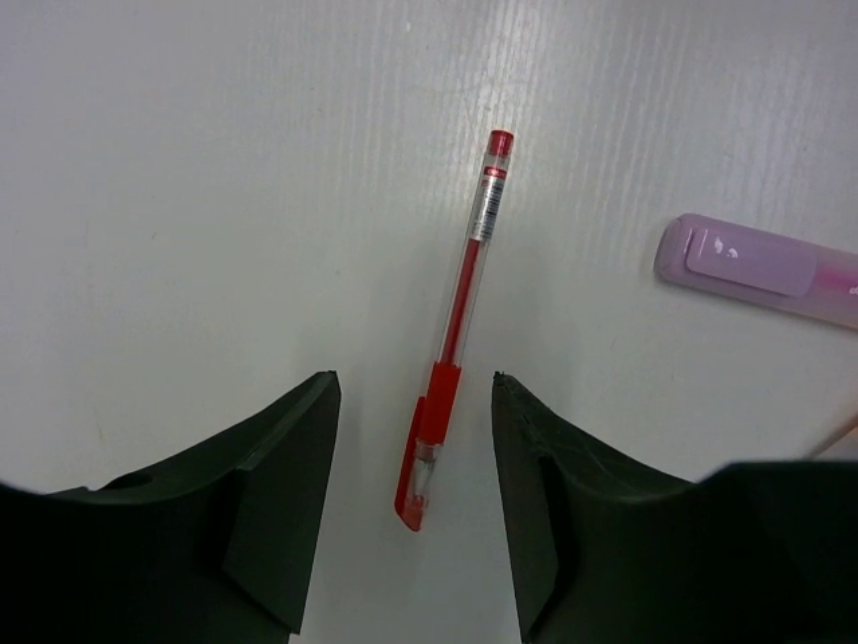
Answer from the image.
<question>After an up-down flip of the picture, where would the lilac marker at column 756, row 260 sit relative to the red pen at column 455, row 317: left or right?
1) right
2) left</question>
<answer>1)</answer>
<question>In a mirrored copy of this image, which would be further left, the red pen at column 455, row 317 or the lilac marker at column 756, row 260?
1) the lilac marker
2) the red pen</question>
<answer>1)</answer>
